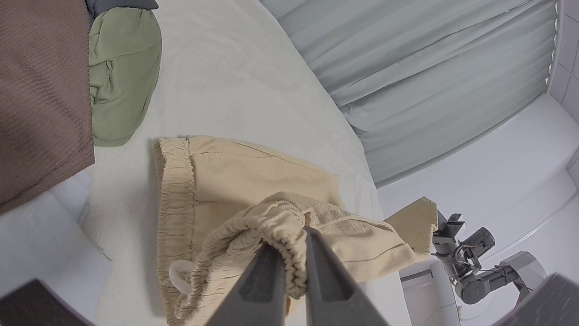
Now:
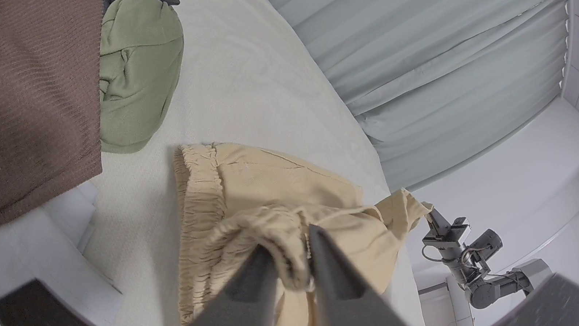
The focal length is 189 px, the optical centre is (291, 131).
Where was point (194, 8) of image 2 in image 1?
[173, 9]
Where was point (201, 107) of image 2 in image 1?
[178, 103]
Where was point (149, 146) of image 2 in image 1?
[132, 140]
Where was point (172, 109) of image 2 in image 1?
[152, 107]
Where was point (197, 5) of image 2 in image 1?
[177, 4]
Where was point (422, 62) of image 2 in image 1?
[406, 55]
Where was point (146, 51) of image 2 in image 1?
[127, 59]
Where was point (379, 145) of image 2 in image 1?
[363, 136]
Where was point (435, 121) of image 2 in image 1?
[419, 113]
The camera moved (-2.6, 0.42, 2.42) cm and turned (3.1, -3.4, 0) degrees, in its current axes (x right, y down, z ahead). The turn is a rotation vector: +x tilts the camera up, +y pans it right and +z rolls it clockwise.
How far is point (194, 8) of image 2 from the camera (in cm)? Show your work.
Same point in image 1: (173, 9)
Lens distortion: too large to triangulate
Depth ≈ 24.2 cm
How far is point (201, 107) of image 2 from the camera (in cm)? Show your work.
Same point in image 1: (178, 103)
Lens distortion: too large to triangulate
Depth ≈ 18.4 cm
